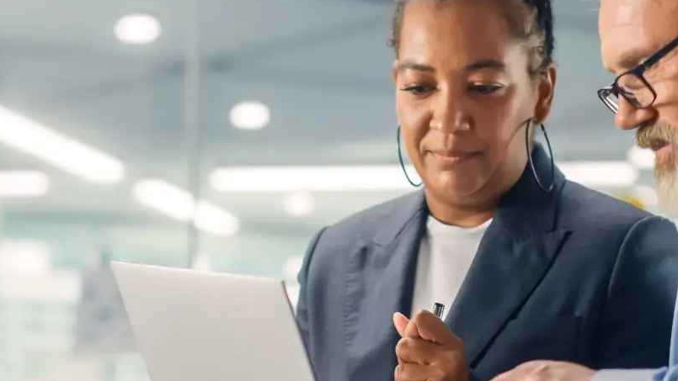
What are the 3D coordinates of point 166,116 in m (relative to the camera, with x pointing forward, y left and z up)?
(4.57, 0.51, 0.22)

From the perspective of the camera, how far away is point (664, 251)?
1.68 meters

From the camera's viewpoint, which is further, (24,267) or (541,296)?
(24,267)

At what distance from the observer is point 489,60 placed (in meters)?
1.69

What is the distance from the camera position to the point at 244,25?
4.71 meters

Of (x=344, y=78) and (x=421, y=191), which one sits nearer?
(x=421, y=191)

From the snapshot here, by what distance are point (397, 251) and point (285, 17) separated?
3078 millimetres

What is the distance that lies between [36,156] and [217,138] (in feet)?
1.86

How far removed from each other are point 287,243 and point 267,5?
2.45 feet

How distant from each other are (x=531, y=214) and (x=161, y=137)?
2.95m

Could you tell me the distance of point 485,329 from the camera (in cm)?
166

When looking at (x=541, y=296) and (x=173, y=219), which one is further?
(x=173, y=219)

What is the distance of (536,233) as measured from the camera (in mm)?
1691

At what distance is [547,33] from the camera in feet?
5.83

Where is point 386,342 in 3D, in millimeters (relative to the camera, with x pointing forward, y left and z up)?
(1707, -53, -171)

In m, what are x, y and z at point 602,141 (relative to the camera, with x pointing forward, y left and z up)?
(5.23, -0.91, 0.17)

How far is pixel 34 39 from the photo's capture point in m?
4.34

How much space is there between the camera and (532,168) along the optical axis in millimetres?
1756

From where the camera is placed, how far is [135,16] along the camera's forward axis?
4.53 metres

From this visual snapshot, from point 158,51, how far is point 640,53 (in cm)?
324

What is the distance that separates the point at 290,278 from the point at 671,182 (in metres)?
3.10
